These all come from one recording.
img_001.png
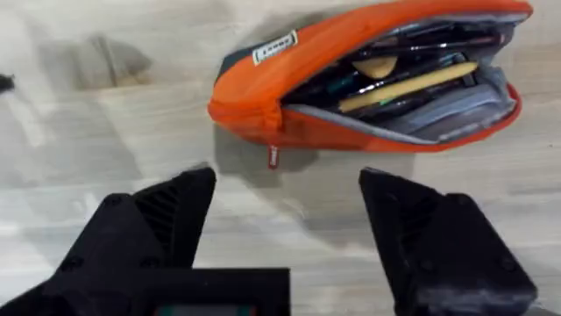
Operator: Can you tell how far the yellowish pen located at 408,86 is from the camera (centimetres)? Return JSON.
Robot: {"answer_cm": 24.8}
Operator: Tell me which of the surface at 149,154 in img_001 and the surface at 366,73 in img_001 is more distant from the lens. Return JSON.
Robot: {"answer": "surface at 149,154 in img_001"}
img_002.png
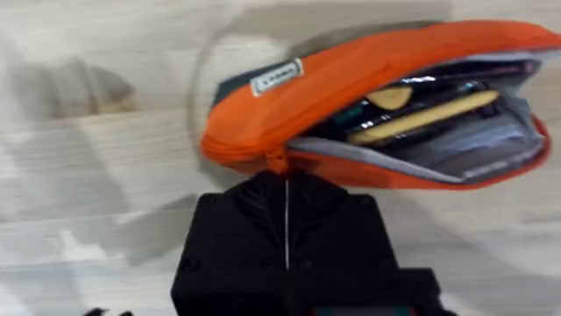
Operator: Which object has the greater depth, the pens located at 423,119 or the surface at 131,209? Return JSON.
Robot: {"answer": "surface at 131,209"}
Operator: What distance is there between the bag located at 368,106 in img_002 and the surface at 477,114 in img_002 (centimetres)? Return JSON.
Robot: {"answer_cm": 8.4}
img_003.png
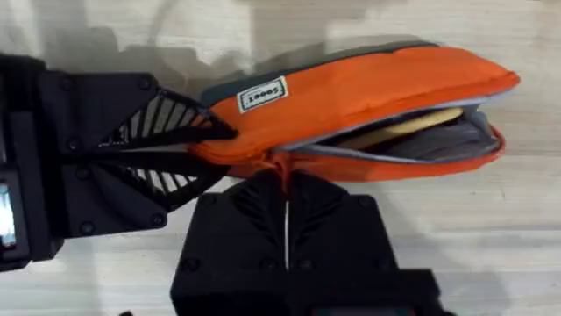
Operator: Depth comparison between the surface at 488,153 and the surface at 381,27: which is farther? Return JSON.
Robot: {"answer": "surface at 381,27"}
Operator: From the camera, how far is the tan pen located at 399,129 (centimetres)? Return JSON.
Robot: {"answer_cm": 25.0}
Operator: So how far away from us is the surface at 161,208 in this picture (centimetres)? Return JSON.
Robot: {"answer_cm": 18.4}
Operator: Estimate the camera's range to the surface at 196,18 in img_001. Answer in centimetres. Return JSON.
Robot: {"answer_cm": 28.1}
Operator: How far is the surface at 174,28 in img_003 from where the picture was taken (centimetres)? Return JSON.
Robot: {"answer_cm": 24.6}
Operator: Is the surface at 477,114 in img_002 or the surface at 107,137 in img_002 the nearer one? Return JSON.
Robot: {"answer": "surface at 477,114 in img_002"}
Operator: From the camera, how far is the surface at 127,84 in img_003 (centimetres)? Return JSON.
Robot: {"answer_cm": 16.8}
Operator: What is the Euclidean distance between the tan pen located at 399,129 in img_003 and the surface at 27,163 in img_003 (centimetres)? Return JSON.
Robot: {"answer_cm": 23.3}
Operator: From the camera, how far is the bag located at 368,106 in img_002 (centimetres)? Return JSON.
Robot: {"answer_cm": 22.8}
